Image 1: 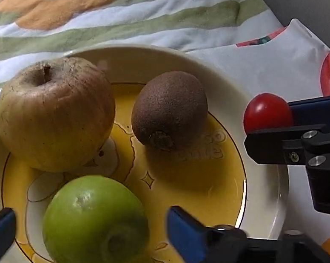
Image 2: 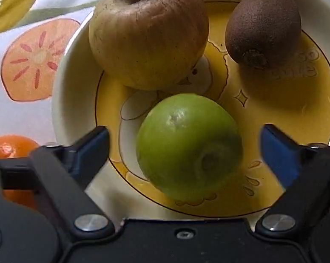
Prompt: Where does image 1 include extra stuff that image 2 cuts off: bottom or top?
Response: Top

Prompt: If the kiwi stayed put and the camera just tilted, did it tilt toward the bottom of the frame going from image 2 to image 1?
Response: No

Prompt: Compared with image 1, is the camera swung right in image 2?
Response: No

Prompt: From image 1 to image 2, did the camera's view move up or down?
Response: Down

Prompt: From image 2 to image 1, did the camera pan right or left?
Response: Right

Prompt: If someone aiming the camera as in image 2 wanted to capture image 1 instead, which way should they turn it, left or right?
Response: Right

